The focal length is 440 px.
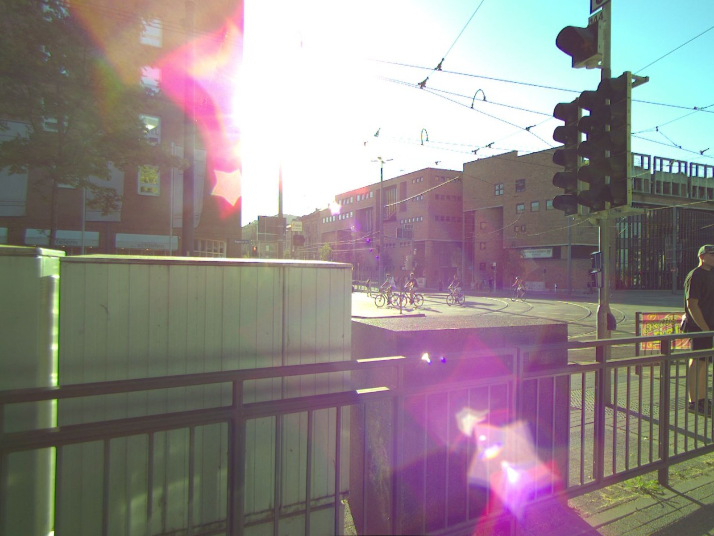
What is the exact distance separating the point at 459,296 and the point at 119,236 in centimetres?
1984

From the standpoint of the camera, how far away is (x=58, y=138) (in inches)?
554

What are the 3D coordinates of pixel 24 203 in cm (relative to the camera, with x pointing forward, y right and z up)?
(2368, -1691, 317)

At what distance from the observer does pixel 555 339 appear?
1060cm

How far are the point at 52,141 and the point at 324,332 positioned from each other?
853cm

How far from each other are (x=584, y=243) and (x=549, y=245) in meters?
6.50

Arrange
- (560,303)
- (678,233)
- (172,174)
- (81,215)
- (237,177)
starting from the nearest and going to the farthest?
(81,215) → (172,174) → (560,303) → (237,177) → (678,233)

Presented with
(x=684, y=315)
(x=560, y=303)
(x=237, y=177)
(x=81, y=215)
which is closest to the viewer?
(x=684, y=315)

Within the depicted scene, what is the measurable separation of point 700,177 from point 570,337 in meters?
79.0

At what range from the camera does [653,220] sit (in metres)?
62.3

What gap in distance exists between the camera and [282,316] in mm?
16510

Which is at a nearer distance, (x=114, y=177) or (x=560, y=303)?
(x=114, y=177)

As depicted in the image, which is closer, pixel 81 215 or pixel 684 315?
pixel 684 315

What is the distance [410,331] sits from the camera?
12331 mm

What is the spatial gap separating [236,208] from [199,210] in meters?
2.14

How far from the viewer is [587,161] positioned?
4959 millimetres

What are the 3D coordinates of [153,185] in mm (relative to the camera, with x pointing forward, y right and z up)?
(26374, -11761, 4565)

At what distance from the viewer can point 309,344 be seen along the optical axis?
33.2ft

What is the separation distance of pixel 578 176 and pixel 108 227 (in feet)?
85.2

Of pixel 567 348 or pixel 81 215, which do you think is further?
pixel 81 215

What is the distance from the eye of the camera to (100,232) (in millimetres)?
25024

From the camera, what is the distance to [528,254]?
7131 centimetres

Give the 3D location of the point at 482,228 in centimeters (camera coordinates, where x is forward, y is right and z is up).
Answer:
(7275, 2114, 645)
